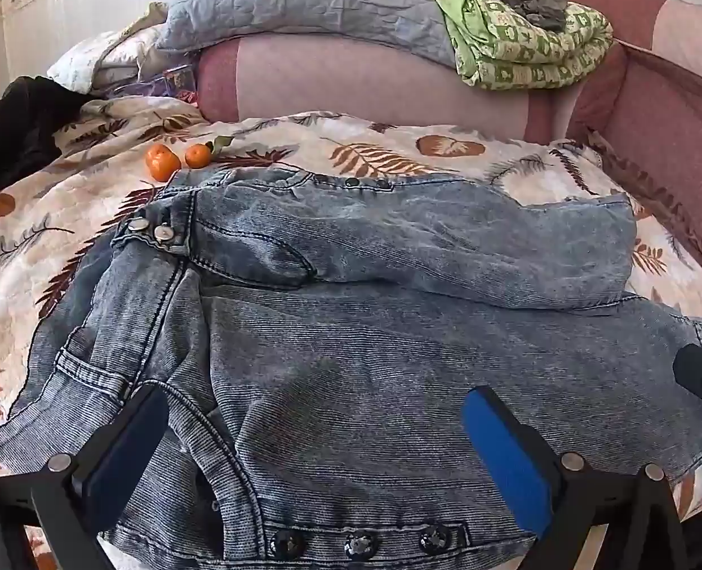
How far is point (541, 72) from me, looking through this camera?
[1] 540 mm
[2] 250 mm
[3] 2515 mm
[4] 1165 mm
1

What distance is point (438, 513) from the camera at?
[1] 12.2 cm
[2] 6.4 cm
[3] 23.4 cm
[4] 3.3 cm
1

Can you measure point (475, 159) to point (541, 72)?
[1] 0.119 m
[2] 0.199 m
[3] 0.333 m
3

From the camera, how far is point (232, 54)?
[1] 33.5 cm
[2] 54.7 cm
2

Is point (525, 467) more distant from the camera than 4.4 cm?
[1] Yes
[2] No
1

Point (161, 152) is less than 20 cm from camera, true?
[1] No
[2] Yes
1

